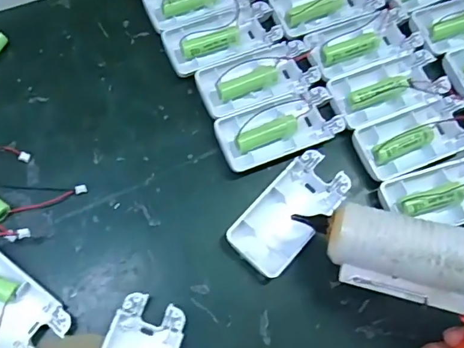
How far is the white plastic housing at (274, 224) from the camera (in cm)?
33.5
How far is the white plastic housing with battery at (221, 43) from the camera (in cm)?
38.4
